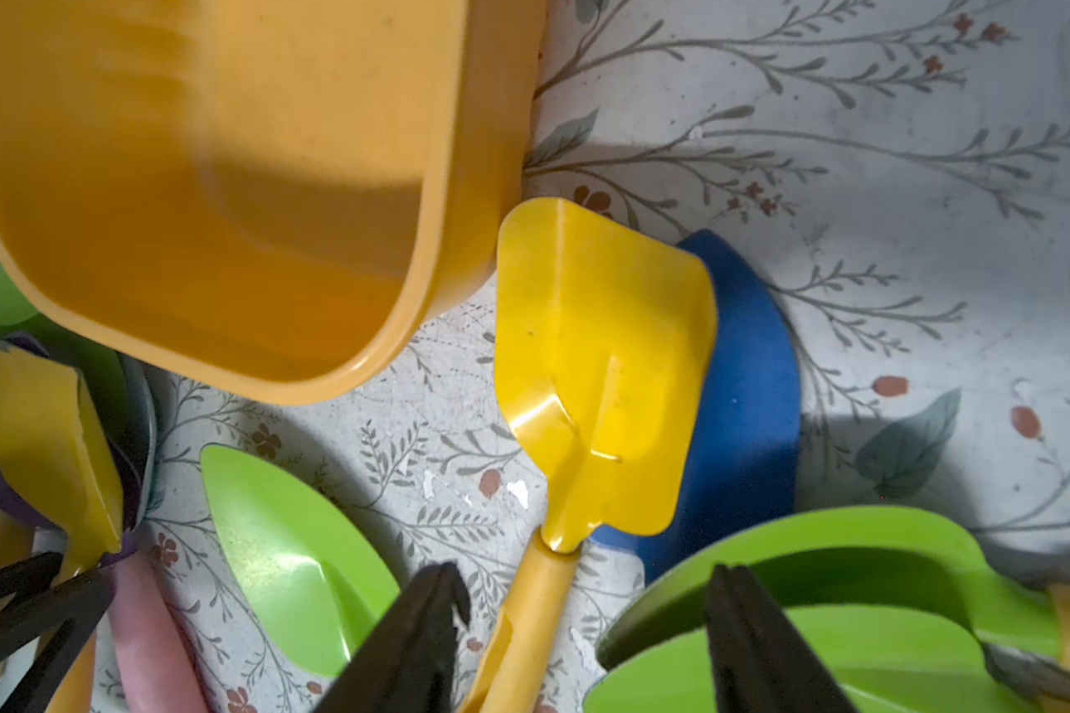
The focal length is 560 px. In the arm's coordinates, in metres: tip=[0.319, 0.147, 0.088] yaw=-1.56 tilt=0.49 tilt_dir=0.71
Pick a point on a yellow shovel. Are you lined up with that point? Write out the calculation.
Yellow shovel: at (605, 298)
Going straight down, the gripper lands at: (666, 451)
Gap right in the image ≈ -0.018 m
Gap up in the image ≈ 0.039 m
Image right, in the arm's axes = (cos(yaw), sin(yaw)) = (cos(-1.56), sin(-1.56)) = (0.011, -1.000)
Image up, in the arm's axes = (-sin(yaw), cos(yaw)) = (1.000, 0.011)
Move = gap right × image right + gap up × image up = -0.018 × (0.011, -1.000) + 0.039 × (1.000, 0.011) = (0.039, 0.018) m
Goal = tip + move = (0.319, 0.147) + (0.039, 0.018) = (0.358, 0.165) m
Length of the move = √(0.039² + 0.018²) = 0.043 m
Lined up (within 0.02 m)? 0.043 ≥ 0.02, so no
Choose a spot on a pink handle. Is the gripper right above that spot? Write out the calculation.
Pink handle: at (167, 706)
Going straight down, the gripper lands at: (666, 451)
Gap right in the image ≈ -0.225 m
Gap up in the image ≈ -0.146 m
Image right, in the arm's axes = (cos(yaw), sin(yaw)) = (cos(-1.56), sin(-1.56)) = (0.011, -1.000)
Image up, in the arm's axes = (-sin(yaw), cos(yaw)) = (1.000, 0.011)
Move = gap right × image right + gap up × image up = -0.225 × (0.011, -1.000) + (-0.146) × (1.000, 0.011) = (-0.148, 0.223) m
Goal = tip + move = (0.319, 0.147) + (-0.148, 0.223) = (0.171, 0.370) m
Length of the move = √((-0.148)² + 0.223²) = 0.268 m
Lined up (within 0.02 m)? 0.268 ≥ 0.02, so no
